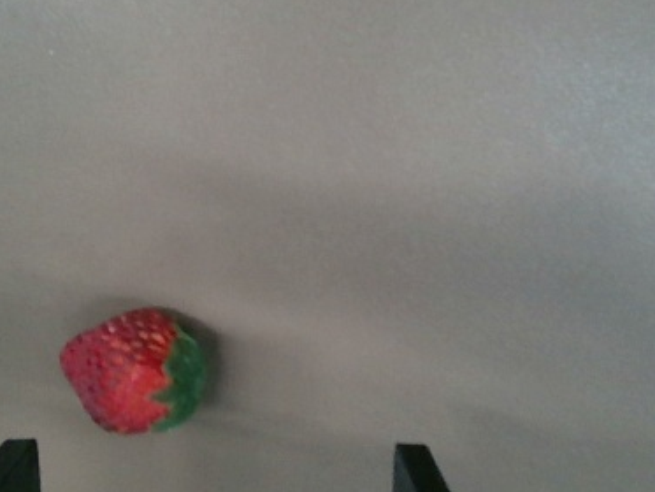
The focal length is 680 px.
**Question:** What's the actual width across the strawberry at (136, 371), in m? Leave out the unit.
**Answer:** 0.033

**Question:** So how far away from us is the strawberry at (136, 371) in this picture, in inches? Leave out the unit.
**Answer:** 6.7

